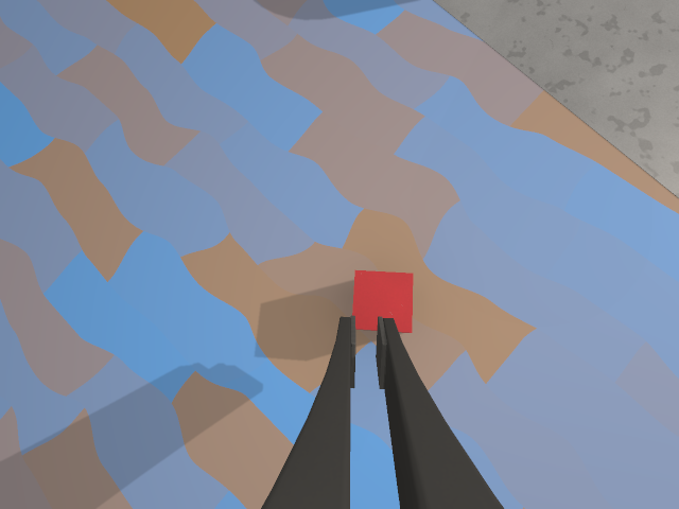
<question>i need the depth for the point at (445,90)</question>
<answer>6.8 inches.</answer>
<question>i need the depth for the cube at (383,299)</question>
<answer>5.1 inches.</answer>
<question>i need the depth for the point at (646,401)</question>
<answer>5.3 inches.</answer>
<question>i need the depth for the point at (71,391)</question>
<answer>6.0 inches.</answer>
